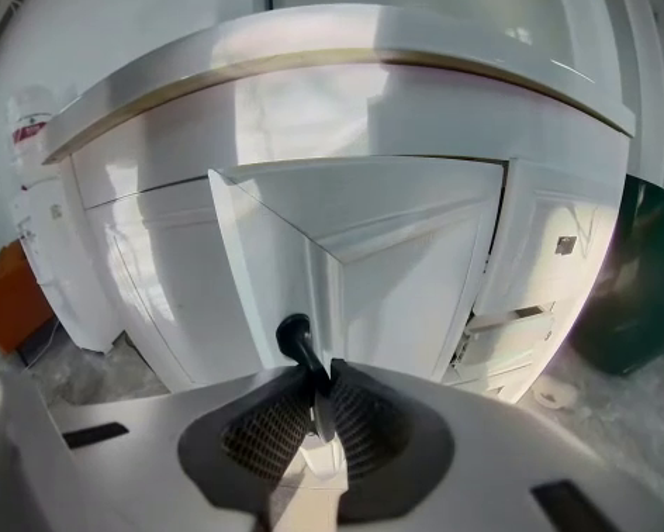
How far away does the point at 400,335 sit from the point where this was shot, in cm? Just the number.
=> 31.5
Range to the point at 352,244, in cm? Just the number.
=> 21.6
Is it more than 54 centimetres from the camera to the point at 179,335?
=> No.
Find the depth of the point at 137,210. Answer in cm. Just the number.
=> 20.8
